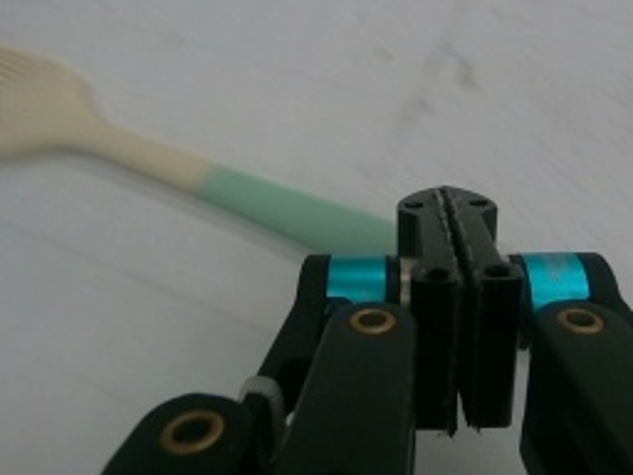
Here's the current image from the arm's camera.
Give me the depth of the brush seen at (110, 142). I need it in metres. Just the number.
0.152
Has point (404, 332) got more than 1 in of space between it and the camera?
Yes.
